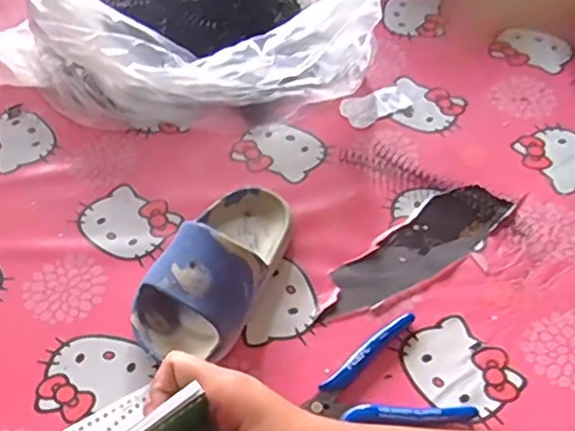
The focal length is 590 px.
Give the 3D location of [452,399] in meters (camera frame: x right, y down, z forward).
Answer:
(0.117, 0.134, 0.436)

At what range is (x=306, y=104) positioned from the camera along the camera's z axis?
60.8 cm

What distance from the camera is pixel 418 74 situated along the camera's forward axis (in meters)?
0.68

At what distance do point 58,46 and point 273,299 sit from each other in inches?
12.59

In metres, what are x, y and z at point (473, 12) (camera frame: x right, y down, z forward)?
(0.205, -0.227, 0.740)

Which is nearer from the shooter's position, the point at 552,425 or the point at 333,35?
the point at 552,425

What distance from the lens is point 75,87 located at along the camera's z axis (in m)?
0.56

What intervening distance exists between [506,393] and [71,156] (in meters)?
0.42

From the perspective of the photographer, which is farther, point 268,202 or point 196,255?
point 268,202

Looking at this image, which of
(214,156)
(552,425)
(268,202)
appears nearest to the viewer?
(552,425)

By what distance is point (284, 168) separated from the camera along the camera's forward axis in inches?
22.58

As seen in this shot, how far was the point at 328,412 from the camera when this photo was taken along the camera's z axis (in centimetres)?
41.3

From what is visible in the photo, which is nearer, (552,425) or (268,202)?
(552,425)

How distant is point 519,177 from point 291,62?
234 mm

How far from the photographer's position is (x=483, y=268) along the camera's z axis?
0.52m

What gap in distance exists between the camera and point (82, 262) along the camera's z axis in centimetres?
48.2

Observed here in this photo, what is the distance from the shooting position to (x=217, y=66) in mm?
572

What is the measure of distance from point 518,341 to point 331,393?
156 millimetres

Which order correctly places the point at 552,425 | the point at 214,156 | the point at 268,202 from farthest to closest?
the point at 214,156 → the point at 268,202 → the point at 552,425

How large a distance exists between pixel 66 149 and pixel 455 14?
18.31 inches

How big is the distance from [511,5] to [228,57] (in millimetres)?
369

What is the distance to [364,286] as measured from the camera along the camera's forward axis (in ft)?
1.62

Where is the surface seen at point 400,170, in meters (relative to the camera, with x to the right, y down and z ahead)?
(0.101, -0.039, 0.574)
